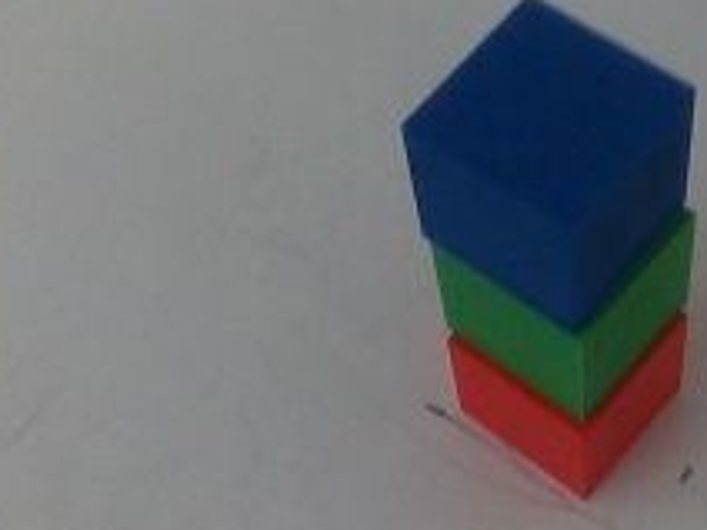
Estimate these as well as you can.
> Which one is more in the foreground, the spot at pixel (x=361, y=8) or the red cube at pixel (x=551, y=438)?
The red cube at pixel (x=551, y=438)
> Please verify whether the lens is less than 0.9 metres from the green cube at pixel (x=535, y=345).
Yes
> Report the depth difference of the spot at pixel (x=645, y=425) with respect to the blue cube at pixel (x=548, y=148).
0.125 metres
> How far is the green cube at pixel (x=535, y=345) from the red cube at pixel (x=551, y=438)?
0.058 metres
> What's the camera depth reading for the spot at pixel (x=695, y=421)?
0.468 metres
